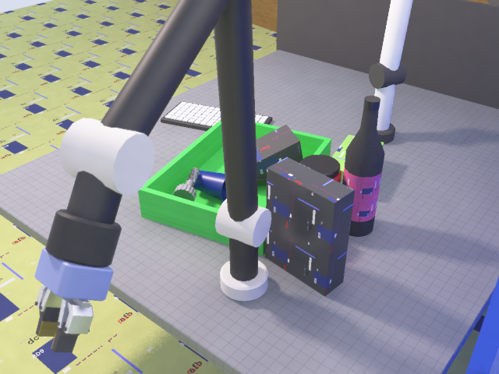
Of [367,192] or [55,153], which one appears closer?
[367,192]

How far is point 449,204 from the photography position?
4.139 ft

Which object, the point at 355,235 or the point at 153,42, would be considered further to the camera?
the point at 355,235

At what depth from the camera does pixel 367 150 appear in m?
1.057

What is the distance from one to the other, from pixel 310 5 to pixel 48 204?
46.58 inches

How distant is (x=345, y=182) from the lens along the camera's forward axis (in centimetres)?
111.5

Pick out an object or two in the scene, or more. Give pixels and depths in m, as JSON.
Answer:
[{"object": "cup", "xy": [211, 184], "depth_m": 1.239}, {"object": "box", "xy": [308, 224], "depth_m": 0.968}]

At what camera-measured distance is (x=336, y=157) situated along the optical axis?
131.6cm

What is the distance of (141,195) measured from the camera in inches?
46.75

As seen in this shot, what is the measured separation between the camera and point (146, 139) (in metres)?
0.589

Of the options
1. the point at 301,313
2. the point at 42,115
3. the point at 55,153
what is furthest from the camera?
the point at 42,115

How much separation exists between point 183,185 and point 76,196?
1.981 ft

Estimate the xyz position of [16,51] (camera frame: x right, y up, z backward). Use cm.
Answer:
(-181.3, 106.0, -426.4)

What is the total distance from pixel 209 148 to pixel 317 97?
1.655 ft

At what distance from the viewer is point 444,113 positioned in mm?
1657

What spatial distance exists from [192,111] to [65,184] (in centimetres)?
46.4

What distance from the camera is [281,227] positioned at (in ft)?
3.370

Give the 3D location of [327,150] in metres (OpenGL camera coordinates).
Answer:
(0.195, 0.090, -1.364)
